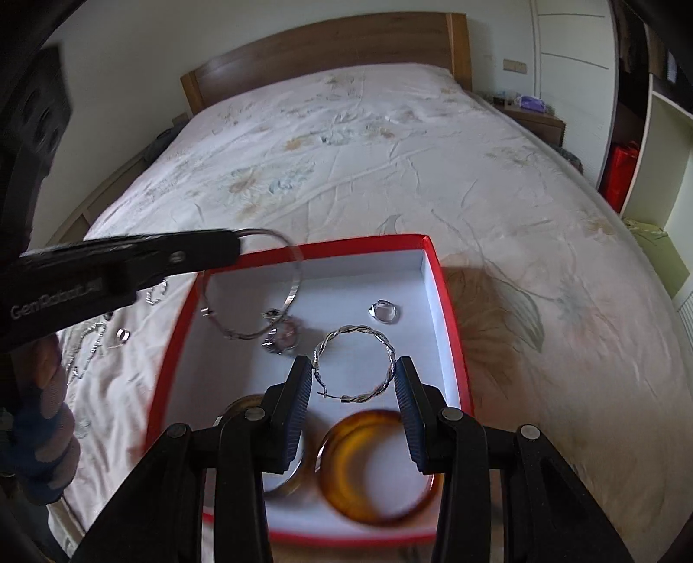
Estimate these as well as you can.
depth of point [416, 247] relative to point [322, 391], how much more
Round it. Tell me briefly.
Roughly 3 cm farther from the camera.

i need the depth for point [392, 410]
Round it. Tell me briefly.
15 cm from the camera.

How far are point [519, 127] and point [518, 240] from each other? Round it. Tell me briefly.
Approximately 71 cm.

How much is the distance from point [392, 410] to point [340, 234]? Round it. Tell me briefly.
It comes to 18 cm.

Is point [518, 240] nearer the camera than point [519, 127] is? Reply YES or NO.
YES

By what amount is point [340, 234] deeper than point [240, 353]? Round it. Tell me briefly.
by 7 cm

